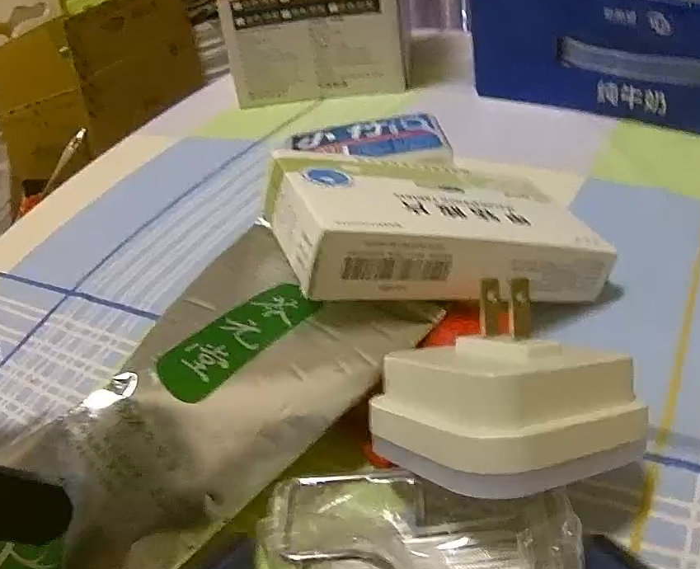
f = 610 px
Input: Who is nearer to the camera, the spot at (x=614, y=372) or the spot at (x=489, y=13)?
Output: spot at (x=614, y=372)
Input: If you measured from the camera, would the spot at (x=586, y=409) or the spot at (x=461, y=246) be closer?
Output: spot at (x=586, y=409)
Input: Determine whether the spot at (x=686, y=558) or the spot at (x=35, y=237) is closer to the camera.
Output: spot at (x=686, y=558)
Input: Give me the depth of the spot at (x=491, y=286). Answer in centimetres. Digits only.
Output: 20.4
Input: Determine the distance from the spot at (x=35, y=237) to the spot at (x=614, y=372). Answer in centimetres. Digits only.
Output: 36.2
